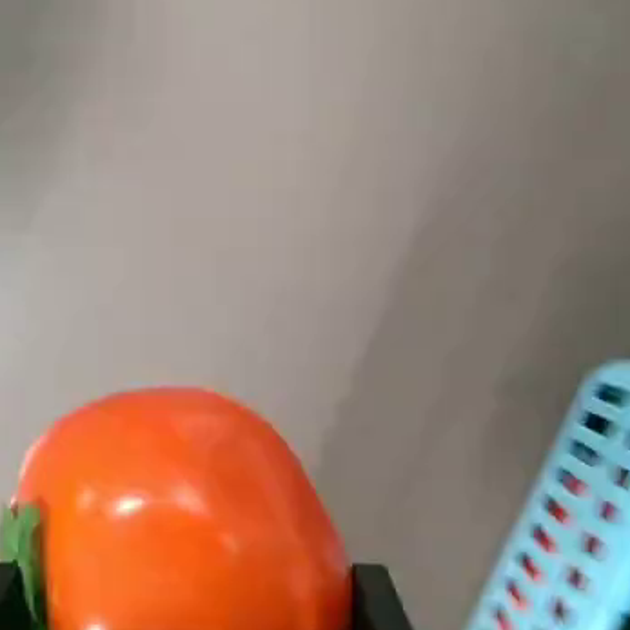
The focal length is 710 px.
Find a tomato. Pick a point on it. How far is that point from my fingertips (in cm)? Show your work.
Where the fingertips would meet: at (192, 583), depth ≈ 15.6 cm
Tomato: at (198, 569), depth ≈ 12.0 cm
Forward = object depth − fingertip depth = 12.0 − 15.6 = -3.6 cm
Right of the fingertips ≈ 0.3 cm
Down from the fingertips ≈ -1.5 cm
Distance = √(forward² + right² + down²) = √((-3.6)² + 0.3² + (-1.5)²) = 3.9 cm
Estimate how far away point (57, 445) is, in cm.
13.9
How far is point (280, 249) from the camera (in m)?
0.406
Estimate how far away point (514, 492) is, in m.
0.406
